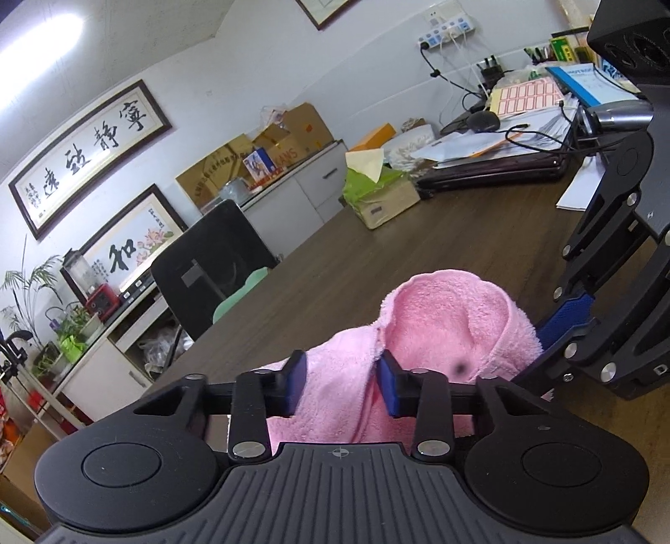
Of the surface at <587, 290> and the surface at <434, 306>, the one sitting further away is the surface at <434, 306>.
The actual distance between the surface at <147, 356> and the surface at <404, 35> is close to 184.9 cm.
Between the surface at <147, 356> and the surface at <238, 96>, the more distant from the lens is the surface at <238, 96>.
